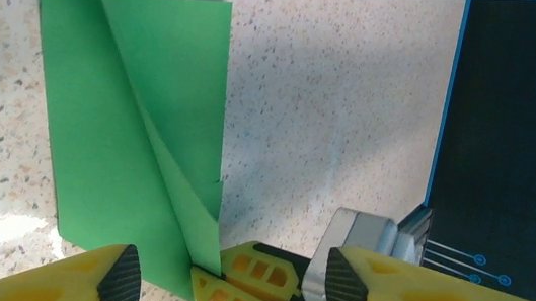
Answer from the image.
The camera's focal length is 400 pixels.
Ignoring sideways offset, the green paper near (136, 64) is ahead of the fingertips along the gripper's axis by 9.9 centimetres.
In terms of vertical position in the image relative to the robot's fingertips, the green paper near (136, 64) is further up.
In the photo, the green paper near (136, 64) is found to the left of the gripper.
